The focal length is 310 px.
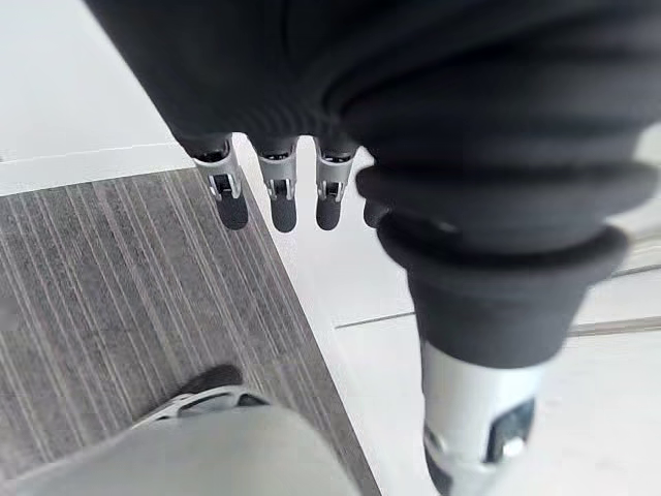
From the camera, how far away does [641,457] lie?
26.5 cm

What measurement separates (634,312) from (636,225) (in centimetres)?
6.7

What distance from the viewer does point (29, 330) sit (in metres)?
0.474

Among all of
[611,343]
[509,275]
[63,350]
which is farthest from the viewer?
[63,350]

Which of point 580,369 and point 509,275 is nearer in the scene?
point 509,275

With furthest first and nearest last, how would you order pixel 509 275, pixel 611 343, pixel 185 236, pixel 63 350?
pixel 185 236, pixel 63 350, pixel 611 343, pixel 509 275

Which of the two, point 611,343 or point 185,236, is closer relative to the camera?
point 611,343

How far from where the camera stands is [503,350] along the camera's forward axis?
66 mm

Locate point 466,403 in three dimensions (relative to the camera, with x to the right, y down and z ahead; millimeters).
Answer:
(29, 33, 70)

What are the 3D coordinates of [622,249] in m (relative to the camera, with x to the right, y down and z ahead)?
(0.056, -0.001, 0.062)

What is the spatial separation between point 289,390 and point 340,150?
0.619 metres

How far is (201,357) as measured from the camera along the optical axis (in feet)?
1.929

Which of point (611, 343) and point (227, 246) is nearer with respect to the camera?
point (611, 343)

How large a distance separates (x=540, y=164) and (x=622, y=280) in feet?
0.872

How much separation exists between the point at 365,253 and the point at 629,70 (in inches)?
18.17

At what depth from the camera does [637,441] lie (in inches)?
10.37

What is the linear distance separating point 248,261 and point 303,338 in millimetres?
207

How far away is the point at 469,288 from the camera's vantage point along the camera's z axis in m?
0.062

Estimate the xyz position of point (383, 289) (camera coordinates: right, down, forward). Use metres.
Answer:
(0.071, 0.055, 0.495)

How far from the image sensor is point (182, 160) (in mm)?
617

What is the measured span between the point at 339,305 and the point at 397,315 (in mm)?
156

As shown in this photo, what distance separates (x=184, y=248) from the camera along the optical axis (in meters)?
0.610

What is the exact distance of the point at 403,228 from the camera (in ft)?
0.232
